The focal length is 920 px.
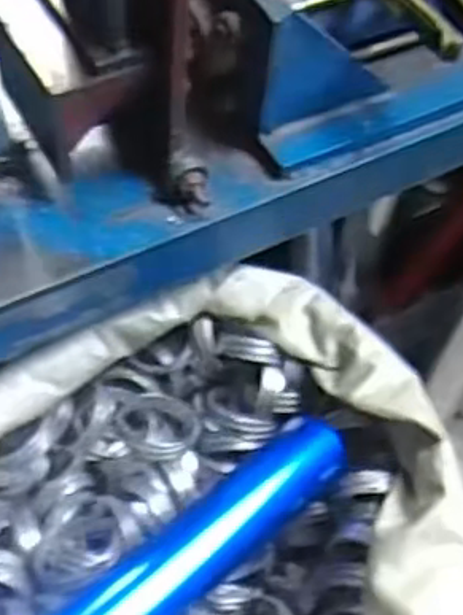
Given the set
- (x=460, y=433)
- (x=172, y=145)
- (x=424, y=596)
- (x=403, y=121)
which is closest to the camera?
(x=424, y=596)

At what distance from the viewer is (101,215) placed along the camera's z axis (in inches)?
23.21

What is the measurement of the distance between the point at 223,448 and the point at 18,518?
0.497 feet

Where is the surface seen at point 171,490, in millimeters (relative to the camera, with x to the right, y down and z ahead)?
(-42, 128, 640)

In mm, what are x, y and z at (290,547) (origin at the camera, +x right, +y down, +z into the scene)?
(43, 176, 665)

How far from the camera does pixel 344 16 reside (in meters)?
0.61

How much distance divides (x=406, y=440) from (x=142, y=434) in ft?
0.63

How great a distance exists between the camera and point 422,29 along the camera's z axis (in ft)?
1.87

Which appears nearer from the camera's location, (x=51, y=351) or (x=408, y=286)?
(x=51, y=351)

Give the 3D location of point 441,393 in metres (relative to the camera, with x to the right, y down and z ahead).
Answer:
(0.221, 0.090, 0.952)

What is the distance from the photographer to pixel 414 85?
0.66 metres

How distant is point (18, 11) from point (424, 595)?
16.33 inches

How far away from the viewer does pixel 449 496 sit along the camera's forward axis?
0.55 meters

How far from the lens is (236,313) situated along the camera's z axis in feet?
2.19

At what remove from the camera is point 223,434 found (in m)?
0.67

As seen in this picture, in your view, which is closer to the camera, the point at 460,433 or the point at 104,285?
the point at 104,285

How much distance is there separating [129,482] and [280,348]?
14.5 cm

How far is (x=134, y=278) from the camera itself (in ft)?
1.92

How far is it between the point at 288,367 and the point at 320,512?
10.8 centimetres

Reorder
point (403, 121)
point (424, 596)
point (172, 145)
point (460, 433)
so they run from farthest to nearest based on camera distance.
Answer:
point (460, 433) > point (403, 121) > point (172, 145) > point (424, 596)

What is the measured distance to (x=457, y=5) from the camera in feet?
1.90

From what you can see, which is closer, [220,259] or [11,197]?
[11,197]

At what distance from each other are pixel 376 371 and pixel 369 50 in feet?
0.75
